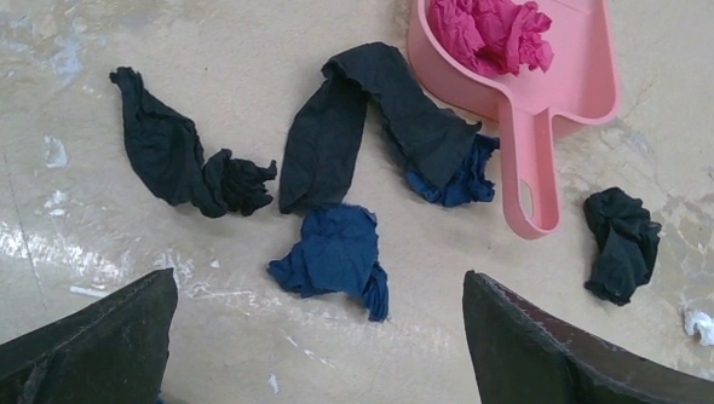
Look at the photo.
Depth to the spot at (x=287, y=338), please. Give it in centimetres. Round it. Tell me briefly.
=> Around 24 cm.
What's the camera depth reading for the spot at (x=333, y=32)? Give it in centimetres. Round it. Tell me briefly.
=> Approximately 28 cm.
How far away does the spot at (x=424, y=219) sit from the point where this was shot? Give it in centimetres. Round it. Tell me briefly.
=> Maybe 28 cm.
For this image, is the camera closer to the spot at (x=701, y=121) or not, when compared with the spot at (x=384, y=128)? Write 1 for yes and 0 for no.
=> 0
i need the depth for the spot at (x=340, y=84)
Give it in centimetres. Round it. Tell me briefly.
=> Maybe 27 cm.
